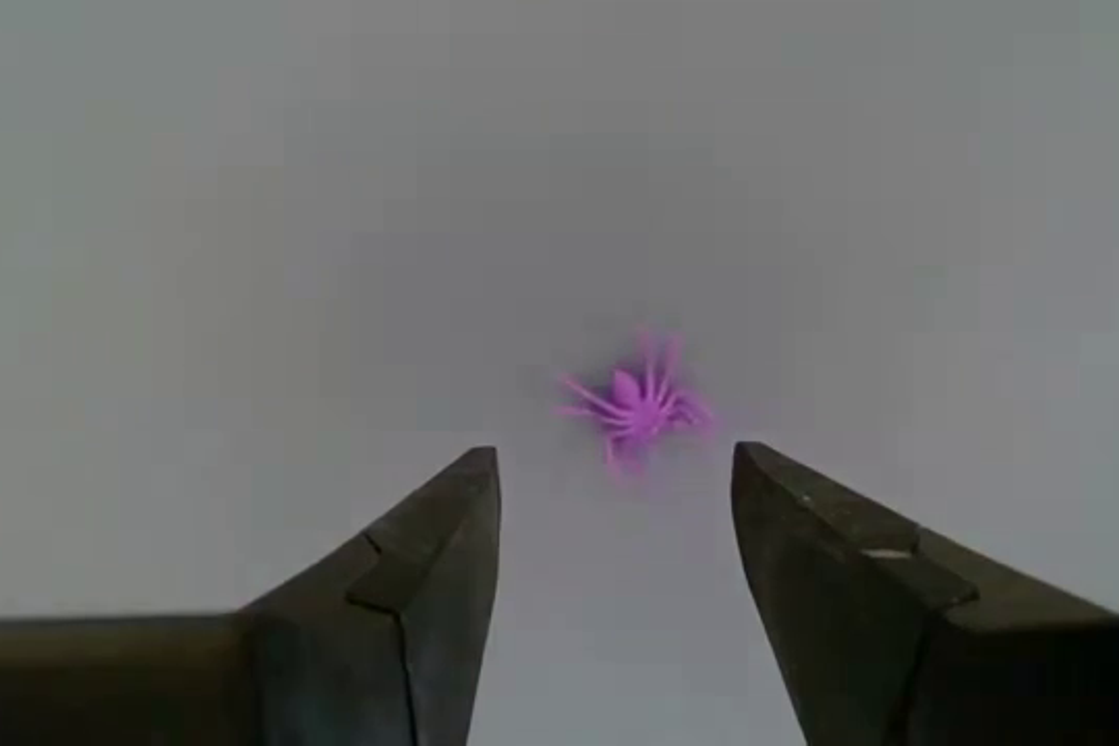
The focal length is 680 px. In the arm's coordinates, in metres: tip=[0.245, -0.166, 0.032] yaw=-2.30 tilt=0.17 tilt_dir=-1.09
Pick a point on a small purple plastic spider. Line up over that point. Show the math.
Small purple plastic spider: at (643, 407)
Going straight down, the gripper lands at: (585, 421)
Gap right in the picture ≈ 0.013 m
Gap up in the picture ≈ 0.004 m
Picture right, in the arm's axes = (cos(yaw), sin(yaw)) = (cos(-2.30), sin(-2.30)) = (-0.666, -0.746)
Picture up, in the arm's axes = (-sin(yaw), cos(yaw)) = (0.746, -0.666)
Move = gap right · picture right + gap up · picture up = 0.013 · (-0.666, -0.746) + 0.004 · (0.746, -0.666) = (-0.006, -0.012) m
New position = tip + move = (0.245, -0.166) + (-0.006, -0.012) = (0.239, -0.178) m
Distance to move = √((-0.006)² + (-0.012)²) = 0.013 m
Lined up before moving (within 0.02 m)? 0.013 < 0.02, so yes
